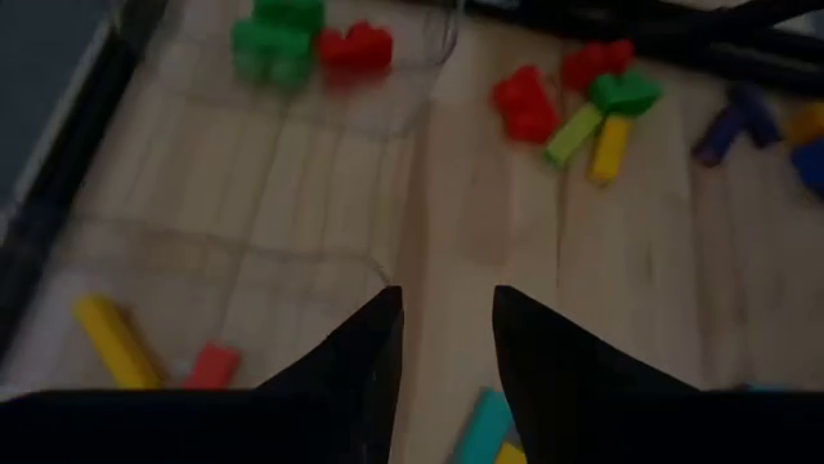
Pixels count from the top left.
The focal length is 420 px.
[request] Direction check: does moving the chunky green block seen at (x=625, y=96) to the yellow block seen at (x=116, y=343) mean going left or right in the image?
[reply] left
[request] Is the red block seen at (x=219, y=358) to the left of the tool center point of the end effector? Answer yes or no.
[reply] Yes.
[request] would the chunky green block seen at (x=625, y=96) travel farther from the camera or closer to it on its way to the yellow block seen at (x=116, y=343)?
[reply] closer
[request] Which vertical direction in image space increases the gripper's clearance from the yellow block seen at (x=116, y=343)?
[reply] up
